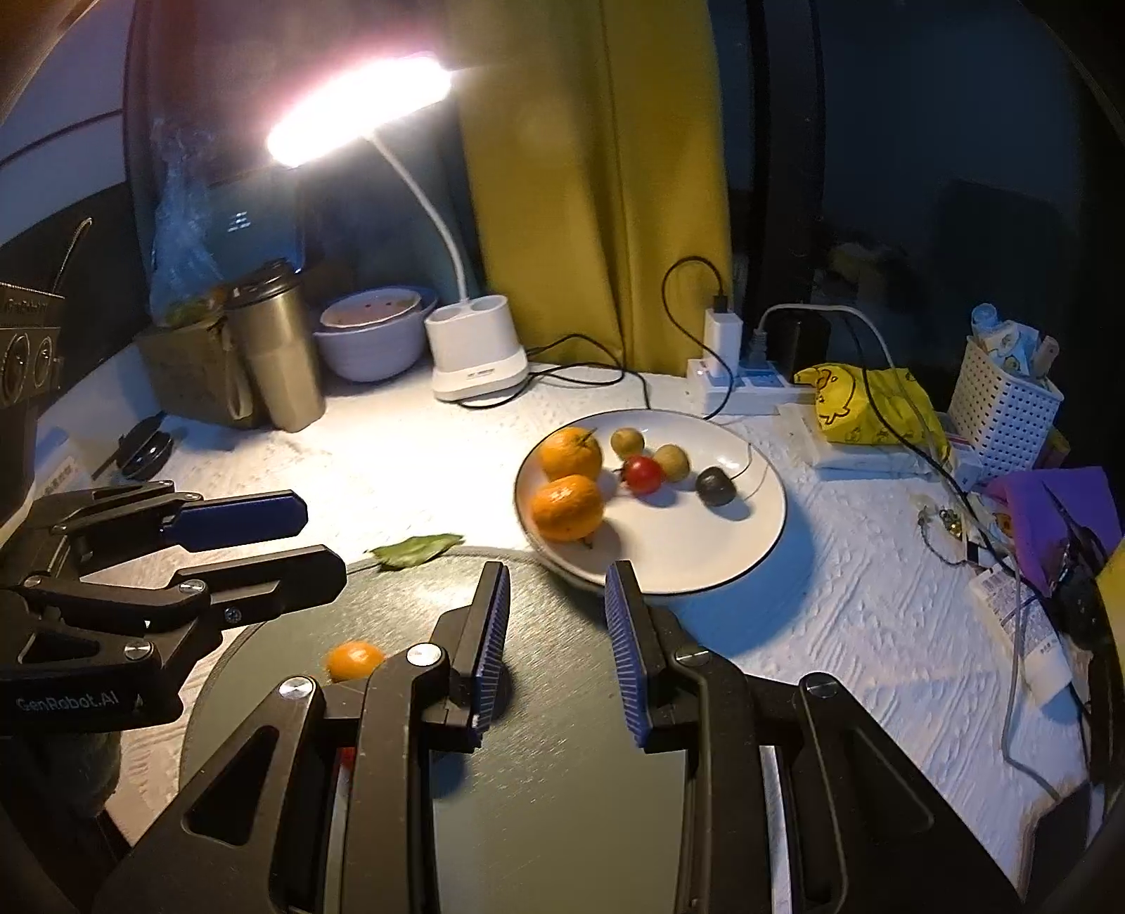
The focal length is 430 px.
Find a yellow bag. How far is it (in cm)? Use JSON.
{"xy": [845, 417], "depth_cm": 29.2}
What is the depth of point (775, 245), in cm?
37.6
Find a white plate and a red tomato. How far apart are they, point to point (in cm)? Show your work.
White plate: at (681, 547), depth: about 25.9 cm
Red tomato: at (642, 474), depth: about 28.4 cm
Offset across the image: about 5.0 cm
Depth offset = 28.4 - 25.9 = 2.5 cm
Total distance = sqrt(offset across the image^2 + depth offset^2) = sqrt(5.0^2 + 2.5^2) = 5.6 cm
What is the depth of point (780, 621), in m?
0.212
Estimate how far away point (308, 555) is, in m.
0.109
